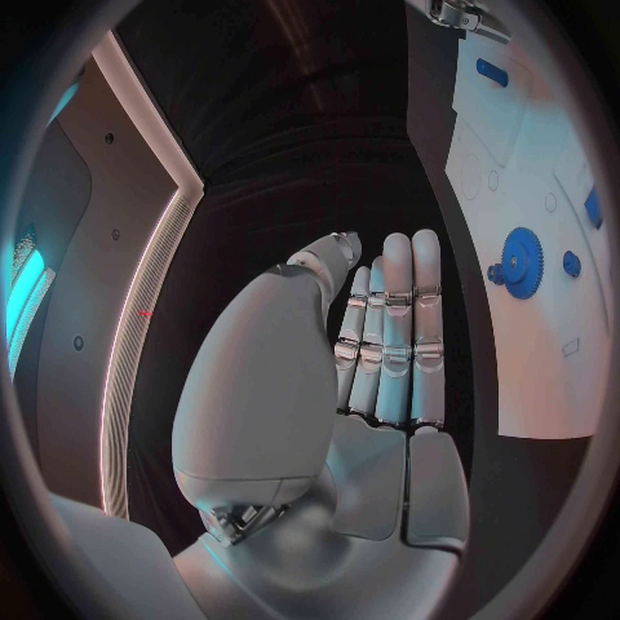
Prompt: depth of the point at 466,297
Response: Roughly 24.9 cm.

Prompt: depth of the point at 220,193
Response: Roughly 116.9 cm.

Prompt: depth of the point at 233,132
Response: Roughly 97.6 cm.

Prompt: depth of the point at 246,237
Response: Roughly 90.4 cm.

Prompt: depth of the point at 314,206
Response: Roughly 82.6 cm.

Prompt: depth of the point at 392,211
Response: Roughly 69.1 cm.

